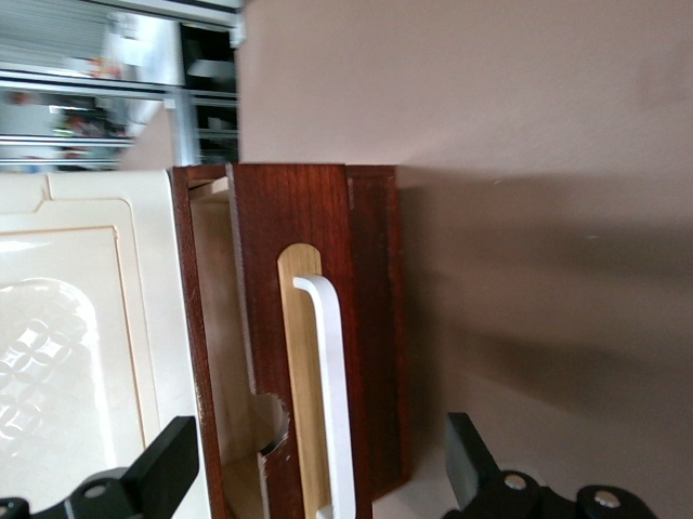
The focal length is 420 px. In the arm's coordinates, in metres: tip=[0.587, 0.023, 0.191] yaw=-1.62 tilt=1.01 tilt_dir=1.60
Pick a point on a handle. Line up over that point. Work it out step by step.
Handle: at (327, 399)
Spot straight below the gripper: (581, 310)
Offset right in the image ≈ -0.065 m
Offset up in the image ≈ -0.046 m
Image right, in the arm's axes = (cos(yaw), sin(yaw)) = (cos(-1.62), sin(-1.62)) = (-0.049, -0.999)
Image up, in the arm's axes = (-sin(yaw), cos(yaw)) = (0.999, -0.049)
Move = offset right * image right + offset up * image up = -0.065 * (-0.049, -0.999) + (-0.046) * (0.999, -0.049) = (-0.043, 0.067) m
Goal = tip + move = (0.587, 0.023) + (-0.043, 0.067) = (0.544, 0.090) m
Distance to move = sqrt((-0.043)^2 + 0.067^2) = 0.080 m
Lined up already (within 0.02 m)? 0.080 >= 0.02, so no
